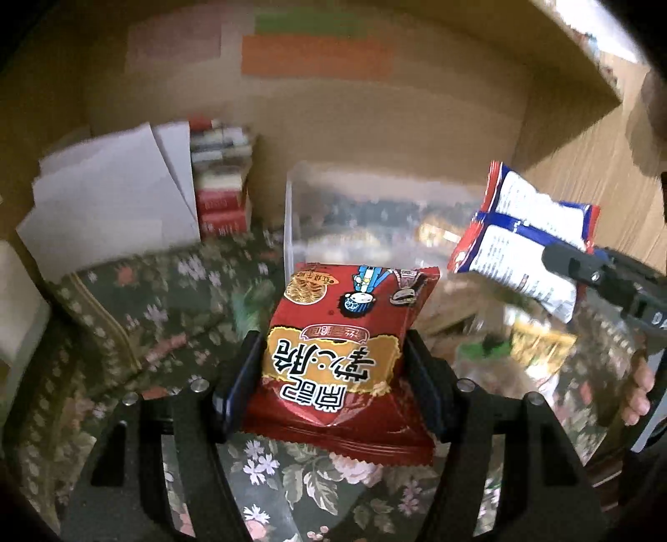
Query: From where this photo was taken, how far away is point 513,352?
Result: approx. 16.7 cm
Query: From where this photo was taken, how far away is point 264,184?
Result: approx. 36.7 cm
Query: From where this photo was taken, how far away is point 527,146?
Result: approx. 36.4 cm
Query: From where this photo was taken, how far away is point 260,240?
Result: approx. 29.6 cm
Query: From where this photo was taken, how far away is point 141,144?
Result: approx. 17.0 cm
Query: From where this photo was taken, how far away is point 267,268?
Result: approx. 26.2 cm
